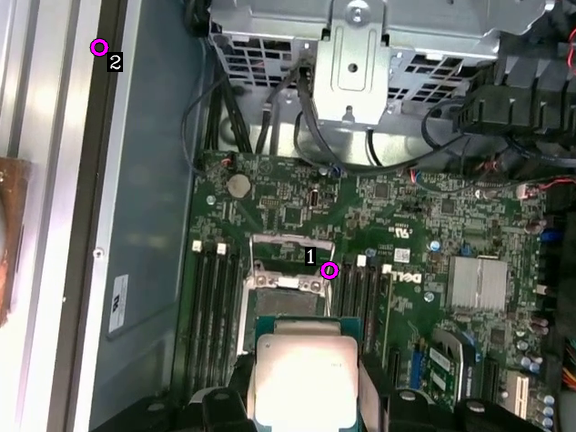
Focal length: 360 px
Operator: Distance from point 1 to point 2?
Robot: ~22.5 centimetres
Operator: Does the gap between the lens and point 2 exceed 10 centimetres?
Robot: yes
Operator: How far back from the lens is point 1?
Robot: ~30.7 centimetres
